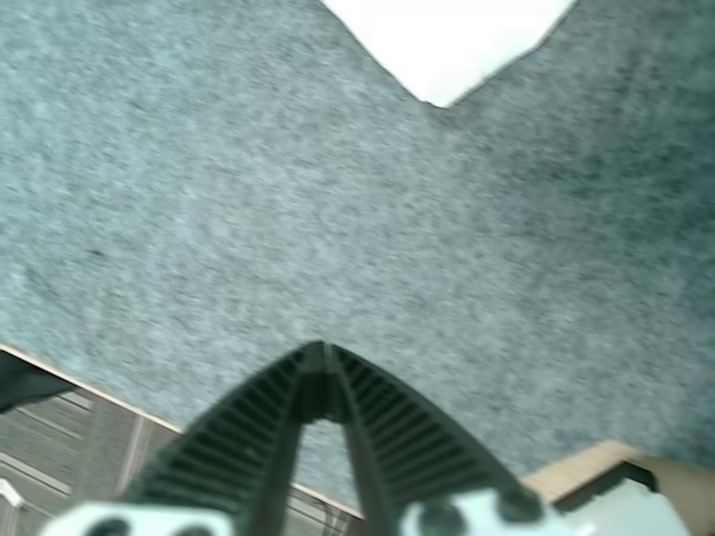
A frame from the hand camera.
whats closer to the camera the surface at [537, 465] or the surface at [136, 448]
The surface at [537, 465]
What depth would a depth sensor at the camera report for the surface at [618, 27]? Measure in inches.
7.9 in
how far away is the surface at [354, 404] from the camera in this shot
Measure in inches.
4.1 in
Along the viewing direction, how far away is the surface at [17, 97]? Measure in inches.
10.4 in
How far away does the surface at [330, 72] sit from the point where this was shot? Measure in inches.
9.0 in
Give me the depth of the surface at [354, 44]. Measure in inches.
8.8 in
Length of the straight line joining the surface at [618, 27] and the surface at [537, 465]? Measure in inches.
7.6 in
